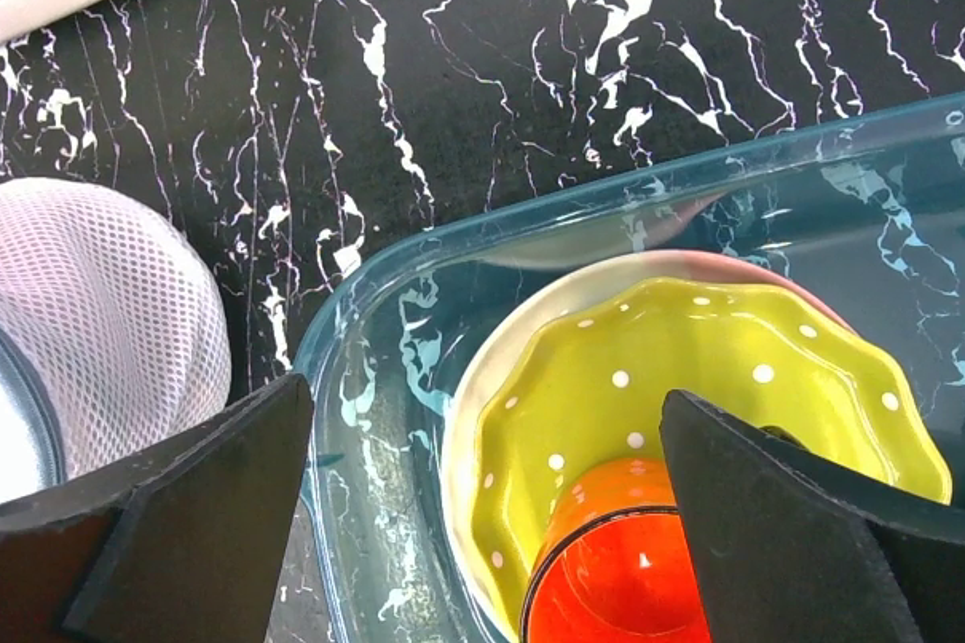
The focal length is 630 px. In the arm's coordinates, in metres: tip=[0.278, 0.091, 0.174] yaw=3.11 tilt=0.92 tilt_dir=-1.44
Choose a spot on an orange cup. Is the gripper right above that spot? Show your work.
Orange cup: pixel (613, 613)
Where the gripper would land: (544, 376)
Offset right in the image ≈ 0.029 m
Offset up in the image ≈ -0.093 m
Image right, in the arm's axes = (cos(yaw), sin(yaw)) = (cos(3.11), sin(3.11)) = (-1.000, 0.032)
Image up, in the arm's axes = (-sin(yaw), cos(yaw)) = (-0.032, -1.000)
Move = offset right × image right + offset up × image up = 0.029 × (-1.000, 0.032) + (-0.093) × (-0.032, -1.000) = (-0.026, 0.094) m
Goal = tip + move = (0.278, 0.091) + (-0.026, 0.094) = (0.252, 0.185) m
Length of the move = √((-0.026)² + 0.094²) = 0.098 m
Lined up (within 0.02 m)? 0.098 ≥ 0.02, so no
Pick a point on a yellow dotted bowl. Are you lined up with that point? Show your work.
Yellow dotted bowl: pixel (752, 348)
Where the gripper would land: (544, 376)
Offset right in the image ≈ 0.089 m
Offset up in the image ≈ 0.012 m
Image right, in the arm's axes = (cos(yaw), sin(yaw)) = (cos(3.11), sin(3.11)) = (-1.000, 0.032)
Image up, in the arm's axes = (-sin(yaw), cos(yaw)) = (-0.032, -1.000)
Move = offset right × image right + offset up × image up = 0.089 × (-1.000, 0.032) + 0.012 × (-0.032, -1.000) = (-0.089, -0.009) m
Goal = tip + move = (0.278, 0.091) + (-0.089, -0.009) = (0.189, 0.082) m
Length of the move = √((-0.089)² + (-0.009)²) = 0.089 m
Lined up (within 0.02 m)? 0.089 ≥ 0.02, so no
